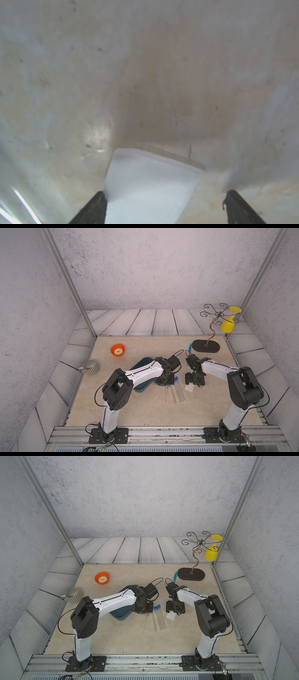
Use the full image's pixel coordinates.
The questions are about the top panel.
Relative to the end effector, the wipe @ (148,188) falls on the left.
